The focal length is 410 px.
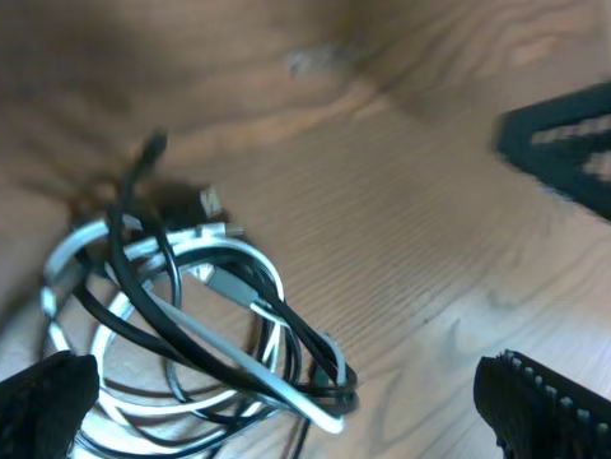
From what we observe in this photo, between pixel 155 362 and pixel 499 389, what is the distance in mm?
163

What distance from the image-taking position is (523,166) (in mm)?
155

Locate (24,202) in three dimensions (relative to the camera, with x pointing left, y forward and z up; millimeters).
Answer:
(120, 171, 12)

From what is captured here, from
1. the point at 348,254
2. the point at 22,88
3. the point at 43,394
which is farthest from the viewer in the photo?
the point at 348,254

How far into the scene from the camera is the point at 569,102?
0.145 metres

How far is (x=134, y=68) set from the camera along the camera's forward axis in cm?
20.0

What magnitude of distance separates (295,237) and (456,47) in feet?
0.778

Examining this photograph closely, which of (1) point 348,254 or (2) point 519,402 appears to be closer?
(2) point 519,402

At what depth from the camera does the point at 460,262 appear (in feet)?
1.154

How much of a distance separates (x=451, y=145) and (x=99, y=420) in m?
0.314

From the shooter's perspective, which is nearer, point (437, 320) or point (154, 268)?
point (154, 268)

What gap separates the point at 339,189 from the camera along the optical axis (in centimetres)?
27.6

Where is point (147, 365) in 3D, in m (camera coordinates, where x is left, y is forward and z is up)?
(0.078, 0.199, -0.066)

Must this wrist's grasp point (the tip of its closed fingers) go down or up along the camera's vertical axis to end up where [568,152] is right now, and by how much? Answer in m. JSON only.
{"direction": "up", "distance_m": 0.062}

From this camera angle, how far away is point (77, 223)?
0.182m

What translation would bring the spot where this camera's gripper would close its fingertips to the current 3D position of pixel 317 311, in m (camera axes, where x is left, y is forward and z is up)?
(-0.012, 0.166, -0.018)

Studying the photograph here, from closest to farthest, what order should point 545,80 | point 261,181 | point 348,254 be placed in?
1. point 261,181
2. point 348,254
3. point 545,80

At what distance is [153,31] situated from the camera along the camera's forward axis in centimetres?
20.6

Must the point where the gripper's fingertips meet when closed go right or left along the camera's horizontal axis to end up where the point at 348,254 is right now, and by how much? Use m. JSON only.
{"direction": "right", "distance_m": 0.033}

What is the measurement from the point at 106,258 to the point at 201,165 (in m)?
0.068

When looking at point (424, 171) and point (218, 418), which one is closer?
point (218, 418)

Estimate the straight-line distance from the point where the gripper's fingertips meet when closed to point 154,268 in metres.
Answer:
0.120

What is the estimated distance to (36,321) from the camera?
17.2 centimetres

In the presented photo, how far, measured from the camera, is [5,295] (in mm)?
165

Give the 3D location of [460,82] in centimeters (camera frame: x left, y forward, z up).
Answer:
(-13.4, 36.2, 12.8)

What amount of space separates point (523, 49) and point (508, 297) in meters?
0.255

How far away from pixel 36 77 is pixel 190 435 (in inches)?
7.29
